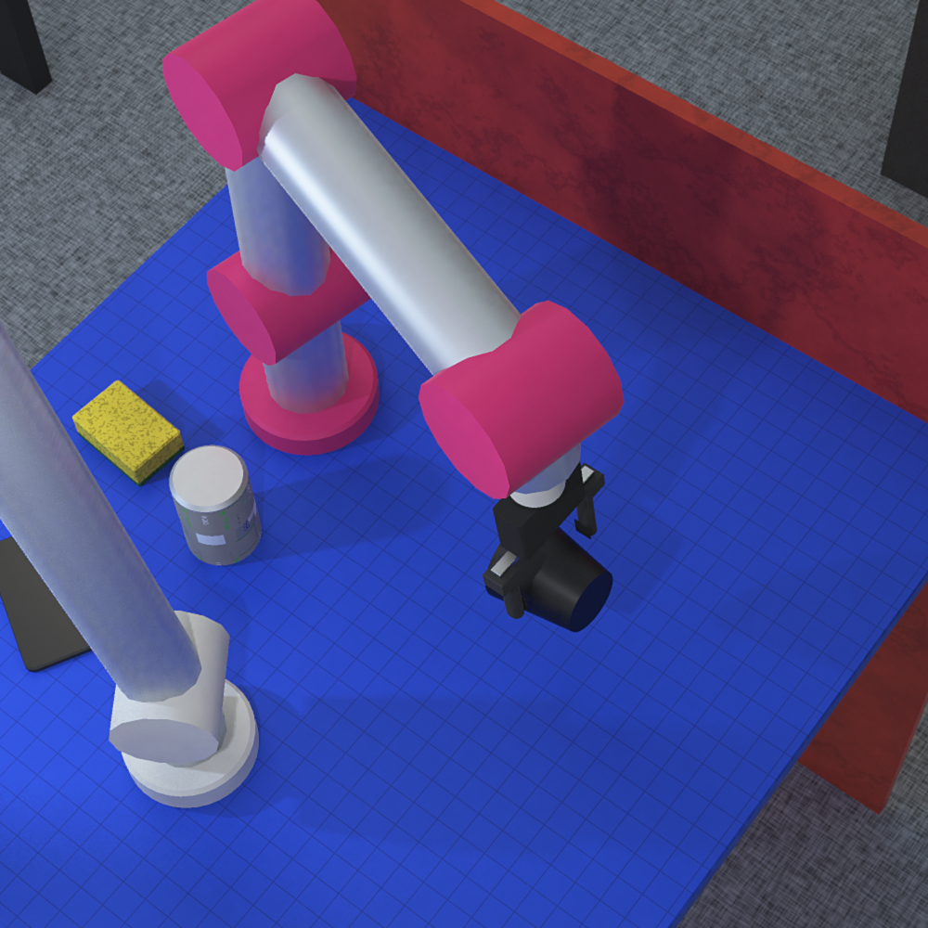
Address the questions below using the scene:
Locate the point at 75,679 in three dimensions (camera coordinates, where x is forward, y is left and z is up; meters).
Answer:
(1.799, 0.366, -0.203)

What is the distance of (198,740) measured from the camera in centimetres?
161.9

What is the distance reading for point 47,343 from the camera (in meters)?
3.126

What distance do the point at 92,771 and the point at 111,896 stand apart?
123mm

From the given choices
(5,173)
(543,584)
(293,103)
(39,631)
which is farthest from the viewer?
(5,173)

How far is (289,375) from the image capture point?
6.076ft

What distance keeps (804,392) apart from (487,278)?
0.576 metres

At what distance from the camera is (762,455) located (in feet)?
6.244

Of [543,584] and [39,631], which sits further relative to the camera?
[39,631]

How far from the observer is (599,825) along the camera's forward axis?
1.703 m

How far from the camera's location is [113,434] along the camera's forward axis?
1905 mm

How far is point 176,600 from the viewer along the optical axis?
183.9cm

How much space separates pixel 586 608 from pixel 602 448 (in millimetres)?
286

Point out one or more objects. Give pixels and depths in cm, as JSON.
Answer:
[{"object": "can", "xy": [215, 505], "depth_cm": 176.7}, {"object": "cup", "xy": [561, 583], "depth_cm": 164.7}]

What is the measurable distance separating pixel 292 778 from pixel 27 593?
32.7cm

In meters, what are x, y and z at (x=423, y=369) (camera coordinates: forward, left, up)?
(1.973, 0.042, 0.097)

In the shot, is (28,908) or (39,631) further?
(39,631)

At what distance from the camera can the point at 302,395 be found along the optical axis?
188.1 centimetres
